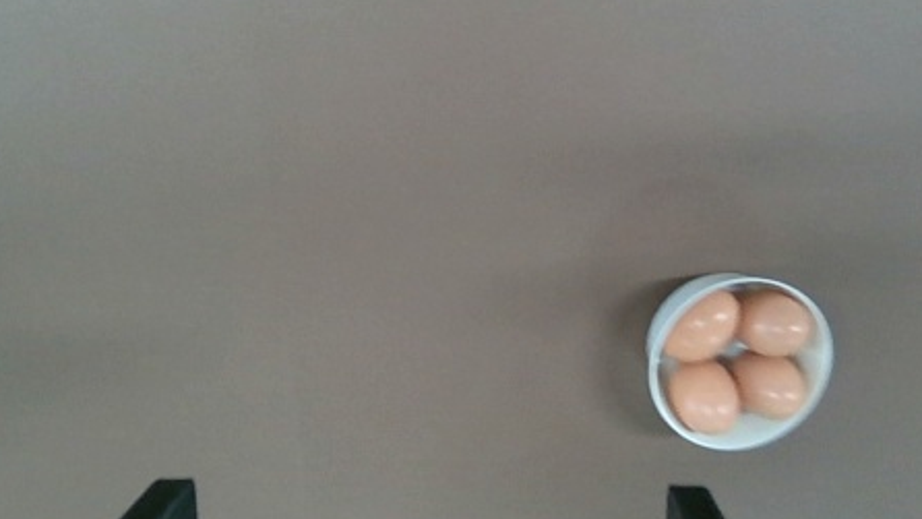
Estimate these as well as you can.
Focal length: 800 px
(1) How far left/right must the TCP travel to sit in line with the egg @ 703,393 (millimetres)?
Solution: Right 149 millimetres.
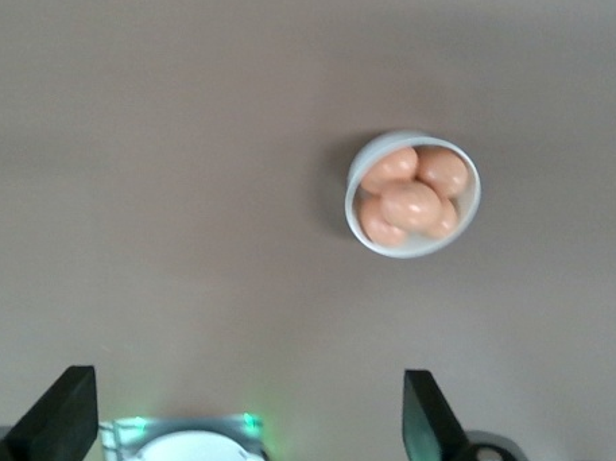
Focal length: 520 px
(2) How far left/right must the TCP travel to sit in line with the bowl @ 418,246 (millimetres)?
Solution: Right 135 millimetres.
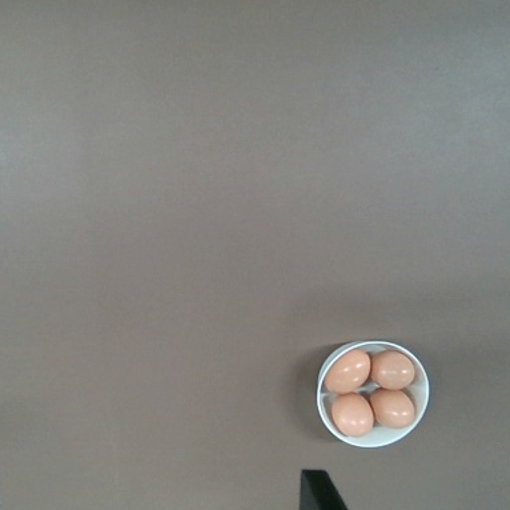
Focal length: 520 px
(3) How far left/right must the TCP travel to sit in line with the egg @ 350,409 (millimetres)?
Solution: Right 188 millimetres.
